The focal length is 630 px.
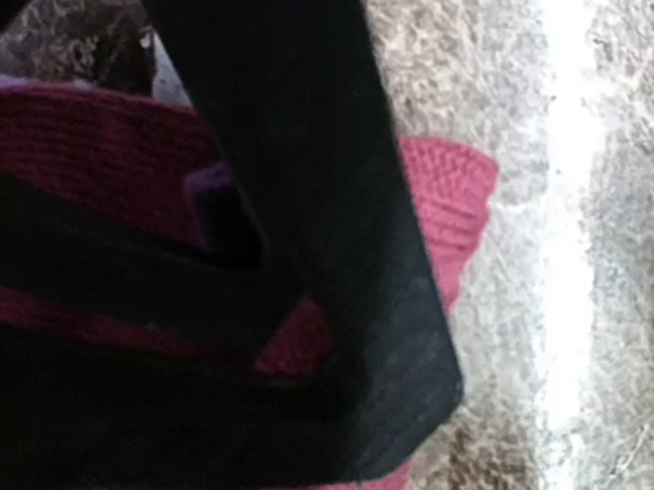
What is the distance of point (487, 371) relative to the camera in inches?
3.91

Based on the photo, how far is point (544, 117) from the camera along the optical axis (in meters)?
0.10

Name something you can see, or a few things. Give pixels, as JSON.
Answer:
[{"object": "magenta sock", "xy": [431, 213]}]

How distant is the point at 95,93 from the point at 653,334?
4.02 inches

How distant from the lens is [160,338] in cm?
9.2

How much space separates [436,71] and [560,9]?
2.5cm

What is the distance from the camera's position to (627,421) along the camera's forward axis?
9.7cm

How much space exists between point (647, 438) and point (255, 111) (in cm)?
9.5

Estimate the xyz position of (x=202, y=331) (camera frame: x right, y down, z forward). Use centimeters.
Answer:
(-1.7, 1.2, 8.4)

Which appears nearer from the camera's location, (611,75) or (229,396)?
(229,396)

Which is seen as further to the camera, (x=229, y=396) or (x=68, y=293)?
(x=68, y=293)

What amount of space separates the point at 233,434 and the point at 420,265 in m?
0.02

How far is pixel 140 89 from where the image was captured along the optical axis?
0.10 m

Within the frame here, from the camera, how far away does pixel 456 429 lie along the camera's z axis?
10.0cm

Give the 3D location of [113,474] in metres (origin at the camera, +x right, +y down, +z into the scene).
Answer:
(-0.018, 0.020, 0.050)

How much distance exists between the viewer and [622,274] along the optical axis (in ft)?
0.32

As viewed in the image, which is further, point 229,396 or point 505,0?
point 505,0

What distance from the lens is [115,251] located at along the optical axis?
0.07 meters
